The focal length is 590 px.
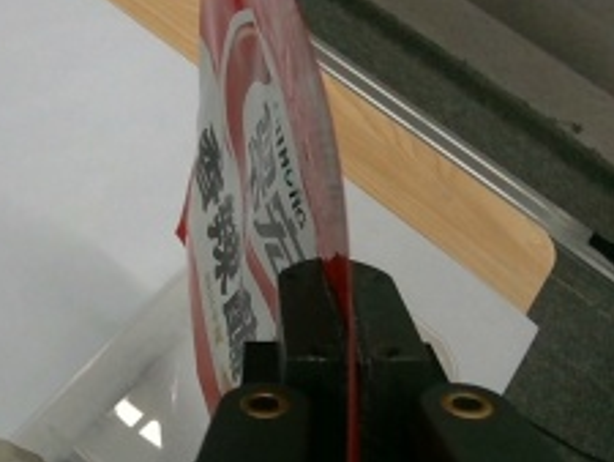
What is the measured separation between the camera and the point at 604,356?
1172 millimetres

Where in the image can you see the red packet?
[257,173]

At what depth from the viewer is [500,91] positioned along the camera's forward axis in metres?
1.420

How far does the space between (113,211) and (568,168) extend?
1.216 metres

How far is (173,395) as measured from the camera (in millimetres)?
324

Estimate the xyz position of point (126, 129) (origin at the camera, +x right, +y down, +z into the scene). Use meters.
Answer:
(-0.123, -0.068, 0.403)

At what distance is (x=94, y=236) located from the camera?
35.9cm

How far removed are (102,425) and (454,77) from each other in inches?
50.14

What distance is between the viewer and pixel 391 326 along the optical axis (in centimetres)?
8.7

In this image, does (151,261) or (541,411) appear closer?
(151,261)

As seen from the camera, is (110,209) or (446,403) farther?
(110,209)

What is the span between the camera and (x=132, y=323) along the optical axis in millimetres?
321

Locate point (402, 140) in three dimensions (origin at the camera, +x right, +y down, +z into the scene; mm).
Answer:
(75, -71, 481)

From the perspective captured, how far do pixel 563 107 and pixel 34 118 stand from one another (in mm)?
1329

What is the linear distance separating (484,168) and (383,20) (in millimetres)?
445

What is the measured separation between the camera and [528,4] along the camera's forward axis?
159.9 centimetres

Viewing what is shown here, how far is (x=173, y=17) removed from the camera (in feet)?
1.594

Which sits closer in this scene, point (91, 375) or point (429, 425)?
point (429, 425)
